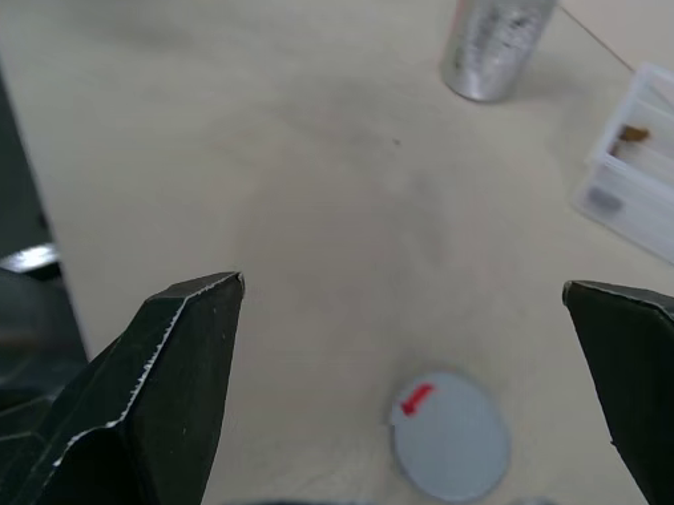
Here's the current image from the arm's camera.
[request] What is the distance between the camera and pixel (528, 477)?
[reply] Maybe 22.2 centimeters.
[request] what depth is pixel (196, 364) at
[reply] Maybe 7.8 centimeters.
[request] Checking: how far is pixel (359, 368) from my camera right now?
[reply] Roughly 24.4 centimeters from the viewpoint.
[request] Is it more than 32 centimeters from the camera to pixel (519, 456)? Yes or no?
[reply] No.
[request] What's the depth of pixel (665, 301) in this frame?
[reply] It's 7.6 centimeters away.
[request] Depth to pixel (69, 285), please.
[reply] Approximately 25.0 centimeters.
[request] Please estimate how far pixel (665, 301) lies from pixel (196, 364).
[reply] Roughly 7.1 centimeters in a straight line.
